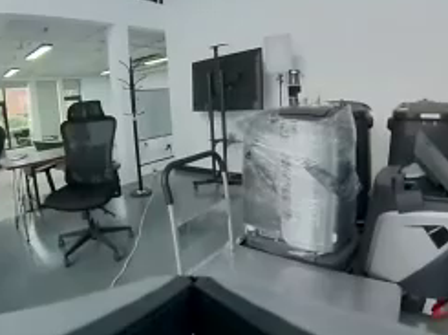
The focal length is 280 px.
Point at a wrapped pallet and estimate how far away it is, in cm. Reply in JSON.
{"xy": [302, 180], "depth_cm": 149.8}
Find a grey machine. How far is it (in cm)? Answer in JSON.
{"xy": [430, 216], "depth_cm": 103.4}
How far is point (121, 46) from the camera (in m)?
3.82
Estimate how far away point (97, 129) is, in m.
2.32
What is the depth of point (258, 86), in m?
2.98
